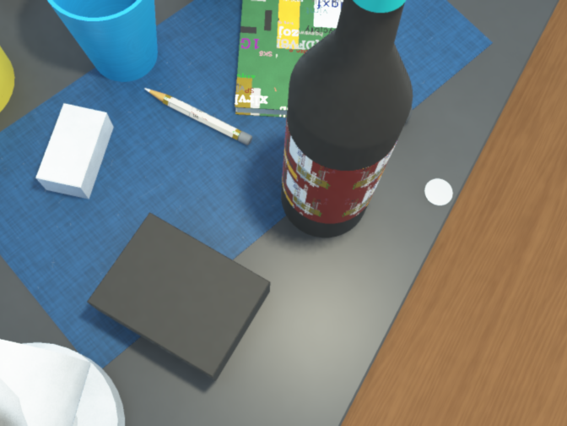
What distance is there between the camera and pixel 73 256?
1.798 ft

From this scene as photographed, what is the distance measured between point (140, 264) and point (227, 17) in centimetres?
26.1

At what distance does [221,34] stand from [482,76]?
0.826 ft

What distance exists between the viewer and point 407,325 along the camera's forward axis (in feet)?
4.395

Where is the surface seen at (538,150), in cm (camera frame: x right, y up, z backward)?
(58.9, 14.3, -147.8)

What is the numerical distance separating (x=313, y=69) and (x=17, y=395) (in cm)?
24.7

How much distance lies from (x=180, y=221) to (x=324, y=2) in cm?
24.9

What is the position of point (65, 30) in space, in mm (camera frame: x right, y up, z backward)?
(-202, 170, -618)

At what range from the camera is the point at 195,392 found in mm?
516

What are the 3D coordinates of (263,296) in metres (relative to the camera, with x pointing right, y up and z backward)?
(-0.016, -0.066, -0.517)

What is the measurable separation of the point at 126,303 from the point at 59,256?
0.089 m

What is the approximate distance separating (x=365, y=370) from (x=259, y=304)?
102 mm

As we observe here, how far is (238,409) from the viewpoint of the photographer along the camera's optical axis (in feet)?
1.684

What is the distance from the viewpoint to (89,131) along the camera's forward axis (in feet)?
1.814

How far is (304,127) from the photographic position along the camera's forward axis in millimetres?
388

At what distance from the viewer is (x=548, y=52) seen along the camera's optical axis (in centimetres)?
156.4

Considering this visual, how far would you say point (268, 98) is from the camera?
0.584m

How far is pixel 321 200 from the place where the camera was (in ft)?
1.559
